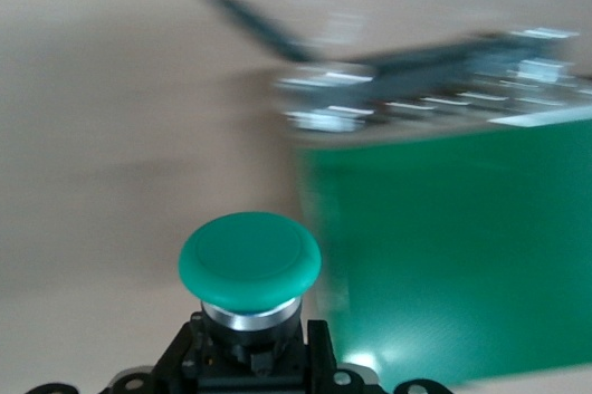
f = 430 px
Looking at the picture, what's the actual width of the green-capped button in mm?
40
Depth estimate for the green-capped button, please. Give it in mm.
120
